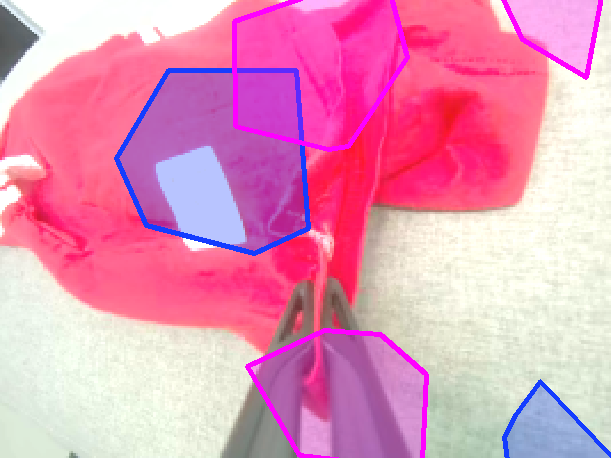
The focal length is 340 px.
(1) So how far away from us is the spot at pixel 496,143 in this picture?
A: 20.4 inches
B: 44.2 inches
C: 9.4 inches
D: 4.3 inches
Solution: D
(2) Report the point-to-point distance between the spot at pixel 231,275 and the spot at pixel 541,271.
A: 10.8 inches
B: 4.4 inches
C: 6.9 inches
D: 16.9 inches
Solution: B
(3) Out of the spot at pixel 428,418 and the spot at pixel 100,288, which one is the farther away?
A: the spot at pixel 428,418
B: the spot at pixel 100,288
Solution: B
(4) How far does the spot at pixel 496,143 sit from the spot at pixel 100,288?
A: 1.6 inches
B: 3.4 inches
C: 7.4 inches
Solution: C
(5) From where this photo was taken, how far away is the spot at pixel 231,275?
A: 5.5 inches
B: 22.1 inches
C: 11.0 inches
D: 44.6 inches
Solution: A
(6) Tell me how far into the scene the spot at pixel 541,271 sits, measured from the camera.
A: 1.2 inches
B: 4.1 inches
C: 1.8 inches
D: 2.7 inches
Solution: B
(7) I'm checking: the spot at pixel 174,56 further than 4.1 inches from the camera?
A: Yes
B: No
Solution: A
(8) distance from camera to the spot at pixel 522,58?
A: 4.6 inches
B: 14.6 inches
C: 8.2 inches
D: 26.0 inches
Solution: A
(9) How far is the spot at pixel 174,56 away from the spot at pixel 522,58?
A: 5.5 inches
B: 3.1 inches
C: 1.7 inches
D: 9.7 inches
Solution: A
